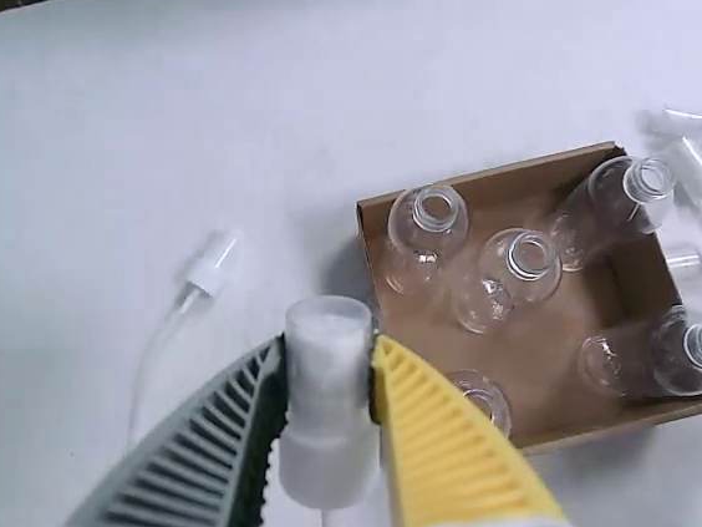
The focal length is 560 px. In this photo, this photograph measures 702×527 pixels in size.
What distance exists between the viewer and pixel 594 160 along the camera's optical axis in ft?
1.169

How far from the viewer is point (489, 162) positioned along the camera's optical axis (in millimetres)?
393

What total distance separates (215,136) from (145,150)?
5.1 centimetres

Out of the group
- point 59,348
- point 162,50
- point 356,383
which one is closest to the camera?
point 356,383

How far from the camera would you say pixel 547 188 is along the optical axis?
0.377 metres

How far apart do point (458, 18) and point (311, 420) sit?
1.255 feet

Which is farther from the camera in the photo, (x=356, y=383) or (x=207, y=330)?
(x=207, y=330)

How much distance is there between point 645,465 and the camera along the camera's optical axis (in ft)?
1.089

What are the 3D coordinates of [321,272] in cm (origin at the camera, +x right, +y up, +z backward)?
(-1.9, -0.6, -37.0)

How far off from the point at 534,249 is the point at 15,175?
357 millimetres

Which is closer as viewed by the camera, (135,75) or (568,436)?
(568,436)

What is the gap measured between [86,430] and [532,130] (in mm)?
353

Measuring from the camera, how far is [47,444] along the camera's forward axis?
0.337 m

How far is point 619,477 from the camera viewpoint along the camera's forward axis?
0.330 meters

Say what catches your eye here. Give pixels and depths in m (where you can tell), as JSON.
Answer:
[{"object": "bottle", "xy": [421, 234]}, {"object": "box", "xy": [617, 421], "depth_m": 0.311}]

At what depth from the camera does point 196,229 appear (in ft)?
1.246

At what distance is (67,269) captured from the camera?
37.2cm

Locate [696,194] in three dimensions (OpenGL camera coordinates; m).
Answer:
(0.232, 0.046, -0.382)
